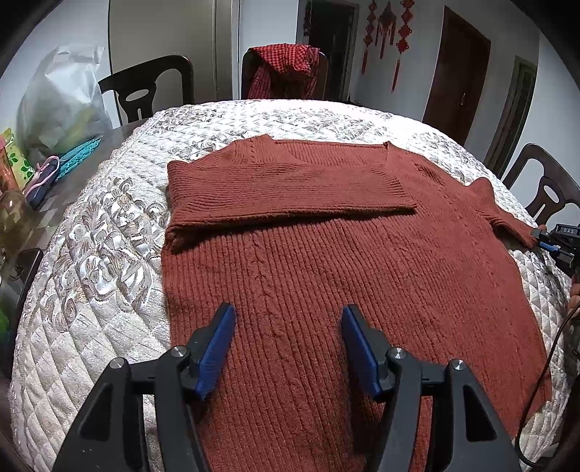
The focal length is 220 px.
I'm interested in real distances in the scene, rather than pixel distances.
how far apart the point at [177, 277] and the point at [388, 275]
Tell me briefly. About 14.0cm, straight-line.
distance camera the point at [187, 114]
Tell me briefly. Approximately 40.3cm.
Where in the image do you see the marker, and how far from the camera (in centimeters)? I can't answer that: there isn't a marker in the photo.
